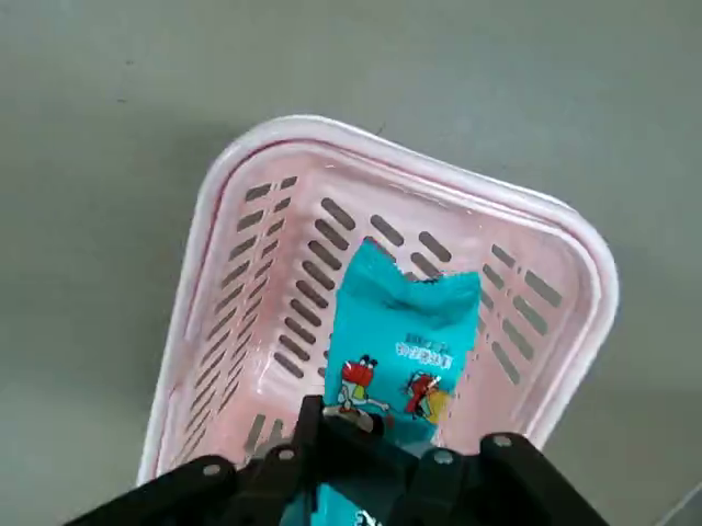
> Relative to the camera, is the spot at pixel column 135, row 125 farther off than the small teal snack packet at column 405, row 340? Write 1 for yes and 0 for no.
1
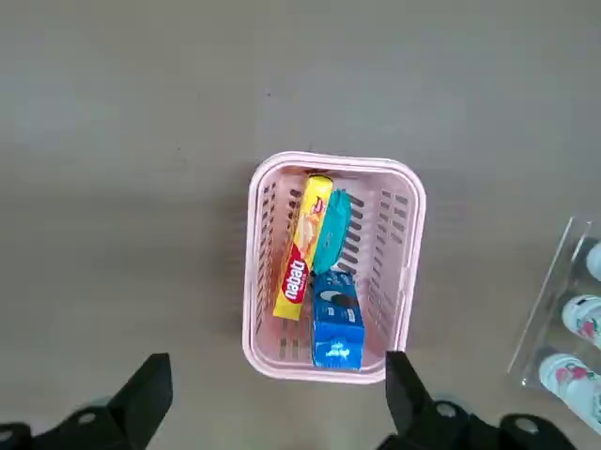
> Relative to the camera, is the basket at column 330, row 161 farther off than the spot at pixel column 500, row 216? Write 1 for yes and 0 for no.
0
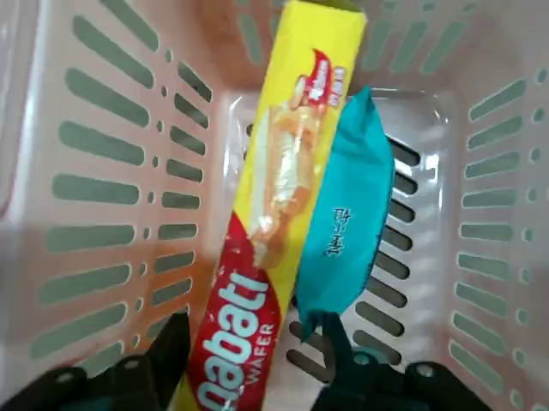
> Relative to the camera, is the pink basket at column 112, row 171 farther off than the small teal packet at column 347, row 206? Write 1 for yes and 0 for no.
0
